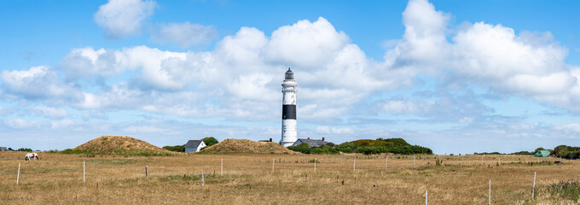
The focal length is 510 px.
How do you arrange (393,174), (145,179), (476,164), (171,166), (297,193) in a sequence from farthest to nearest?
1. (476,164)
2. (171,166)
3. (393,174)
4. (145,179)
5. (297,193)

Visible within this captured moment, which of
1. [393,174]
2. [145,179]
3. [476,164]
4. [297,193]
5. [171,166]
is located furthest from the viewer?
[476,164]

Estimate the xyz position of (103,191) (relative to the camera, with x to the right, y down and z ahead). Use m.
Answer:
(-10.79, 5.16, 29.34)

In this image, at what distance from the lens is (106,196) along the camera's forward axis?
27656 mm

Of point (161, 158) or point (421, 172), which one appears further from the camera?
point (161, 158)

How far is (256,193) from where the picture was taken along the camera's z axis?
96.8ft

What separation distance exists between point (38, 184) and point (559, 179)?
124 feet

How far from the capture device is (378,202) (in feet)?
84.8

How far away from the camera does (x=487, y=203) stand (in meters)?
25.3

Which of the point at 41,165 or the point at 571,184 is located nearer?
the point at 571,184

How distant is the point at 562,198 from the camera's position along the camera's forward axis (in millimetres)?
25703

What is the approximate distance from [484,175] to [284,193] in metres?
22.9

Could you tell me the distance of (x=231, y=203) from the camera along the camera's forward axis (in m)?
25.1

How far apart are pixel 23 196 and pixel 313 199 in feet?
51.2

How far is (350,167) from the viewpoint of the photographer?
5656cm

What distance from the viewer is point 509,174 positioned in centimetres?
4619

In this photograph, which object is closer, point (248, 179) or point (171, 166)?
point (248, 179)

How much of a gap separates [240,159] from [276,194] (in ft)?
163

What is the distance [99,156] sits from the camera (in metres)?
73.0

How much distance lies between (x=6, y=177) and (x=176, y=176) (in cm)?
1247

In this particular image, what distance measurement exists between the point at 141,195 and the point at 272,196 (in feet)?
23.8

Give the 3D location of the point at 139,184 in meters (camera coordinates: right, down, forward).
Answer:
(-10.02, 5.42, 33.72)

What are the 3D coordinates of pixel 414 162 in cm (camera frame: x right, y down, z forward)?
(1653, 801, 6750)
